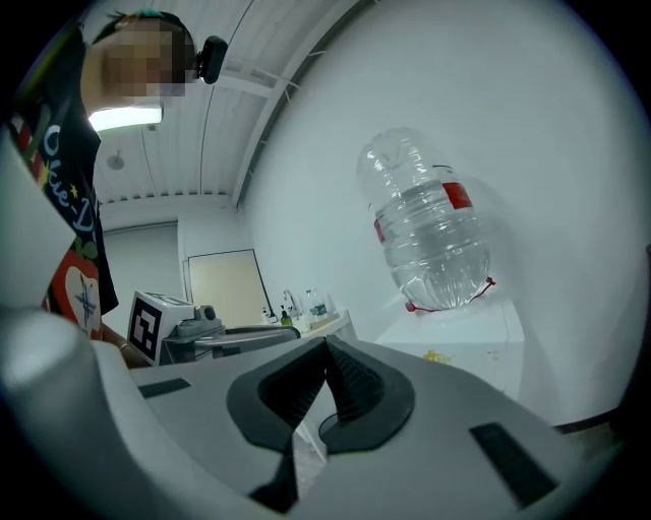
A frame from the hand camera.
Distance from camera to the spot at (198, 202): does it exceed 2800 mm?

No

As seen in the photo, which lies farther from the camera: the tilted bottle or the spot at (302, 156)?

The spot at (302, 156) is the more distant one.

Work out how far the spot at (337, 184) is from the camera's viewpoint. Measure in millimetres.

Depth: 803 mm.

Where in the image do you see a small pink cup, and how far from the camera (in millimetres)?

No small pink cup in view, so I can't say.

